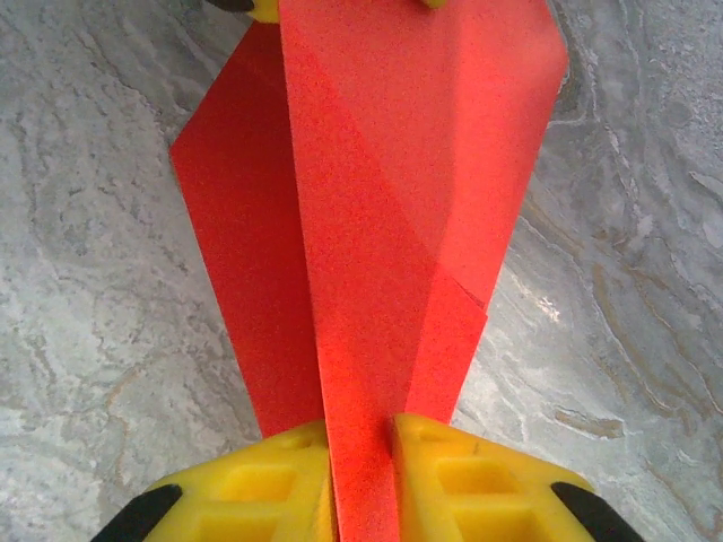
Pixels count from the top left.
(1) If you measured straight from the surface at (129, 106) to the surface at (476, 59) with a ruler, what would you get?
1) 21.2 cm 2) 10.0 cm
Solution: 2) 10.0 cm
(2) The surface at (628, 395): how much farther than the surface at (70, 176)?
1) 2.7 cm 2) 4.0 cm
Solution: 1) 2.7 cm
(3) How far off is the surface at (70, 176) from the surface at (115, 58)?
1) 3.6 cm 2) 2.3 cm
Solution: 1) 3.6 cm
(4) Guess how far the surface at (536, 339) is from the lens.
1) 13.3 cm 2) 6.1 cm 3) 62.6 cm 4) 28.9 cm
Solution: 1) 13.3 cm
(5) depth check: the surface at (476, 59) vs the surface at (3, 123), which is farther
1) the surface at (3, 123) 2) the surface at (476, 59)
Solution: 2) the surface at (476, 59)
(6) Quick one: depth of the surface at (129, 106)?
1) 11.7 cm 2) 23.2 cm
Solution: 1) 11.7 cm
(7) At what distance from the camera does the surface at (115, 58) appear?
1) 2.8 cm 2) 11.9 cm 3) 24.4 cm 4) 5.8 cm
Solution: 2) 11.9 cm
